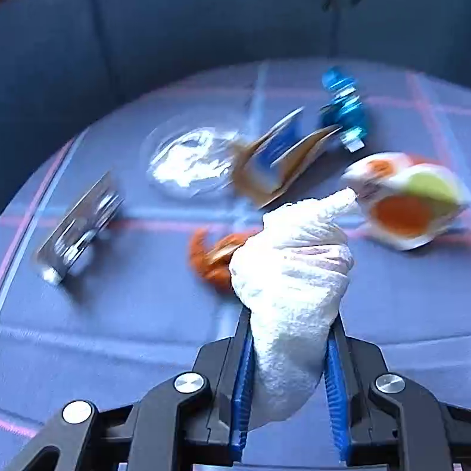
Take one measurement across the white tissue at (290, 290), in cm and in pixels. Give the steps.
Physical span ≈ 6.7 cm
Endpoints: (285, 418), (294, 203)
Apparent span = √((294 − 285)² + (418 − 203)²) = 215 px
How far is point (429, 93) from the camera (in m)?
0.348
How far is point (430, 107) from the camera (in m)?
0.331
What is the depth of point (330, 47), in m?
0.581
